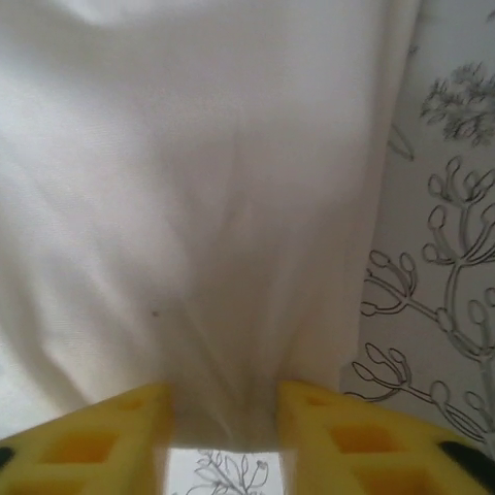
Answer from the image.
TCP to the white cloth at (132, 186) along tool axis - 3.6 cm
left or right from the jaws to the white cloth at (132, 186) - left
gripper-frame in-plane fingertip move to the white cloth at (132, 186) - 2.4 cm left, 4.1 cm up
